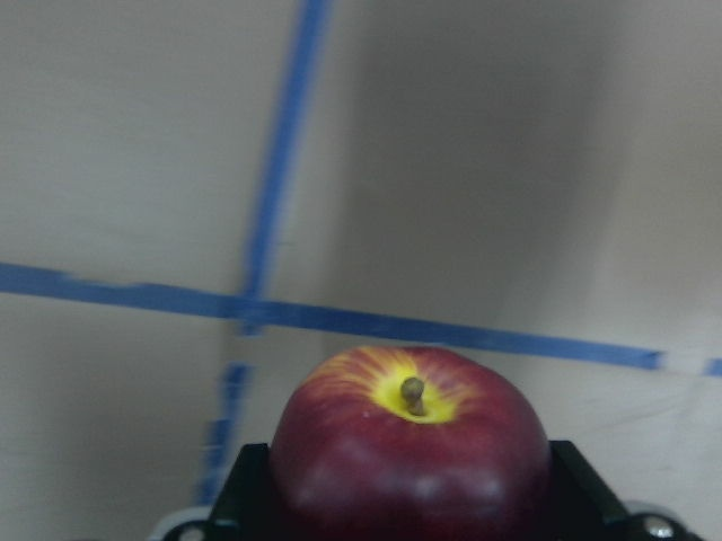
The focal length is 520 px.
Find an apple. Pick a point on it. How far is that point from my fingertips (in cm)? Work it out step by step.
Where the fingertips would meet: at (404, 460), depth ≈ 16.0 cm
Apple: at (402, 444), depth ≈ 12.5 cm
Forward = object depth − fingertip depth = 12.5 − 16.0 = -3.5 cm
Right of the fingertips ≈ -0.3 cm
Down from the fingertips ≈ -1.6 cm
Total distance = √(forward² + right² + down²) = √((-3.5)² + (-0.3)² + (-1.6)²) = 3.9 cm
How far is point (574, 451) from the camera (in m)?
0.139
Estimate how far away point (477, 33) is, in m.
0.200
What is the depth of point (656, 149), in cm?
23.2
